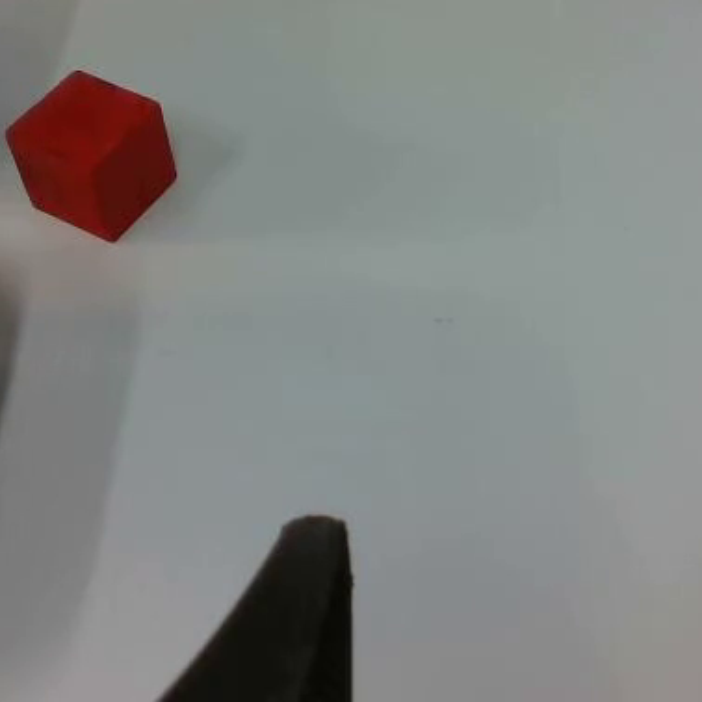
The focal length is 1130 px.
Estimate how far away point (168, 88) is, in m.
0.59
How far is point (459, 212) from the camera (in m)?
0.53
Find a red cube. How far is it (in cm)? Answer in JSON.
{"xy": [93, 158], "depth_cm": 49.4}
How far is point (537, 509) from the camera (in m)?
0.43
